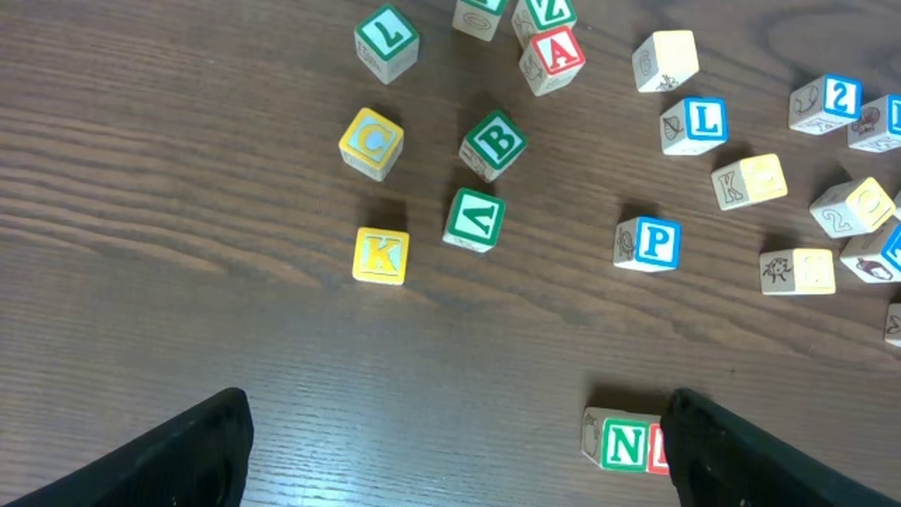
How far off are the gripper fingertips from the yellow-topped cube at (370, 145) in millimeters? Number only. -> 211
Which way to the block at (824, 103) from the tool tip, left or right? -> right
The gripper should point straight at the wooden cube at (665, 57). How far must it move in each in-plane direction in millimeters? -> 144 to the right; 57 up
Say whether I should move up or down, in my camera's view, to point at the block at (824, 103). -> up
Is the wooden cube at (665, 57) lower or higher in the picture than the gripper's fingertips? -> higher
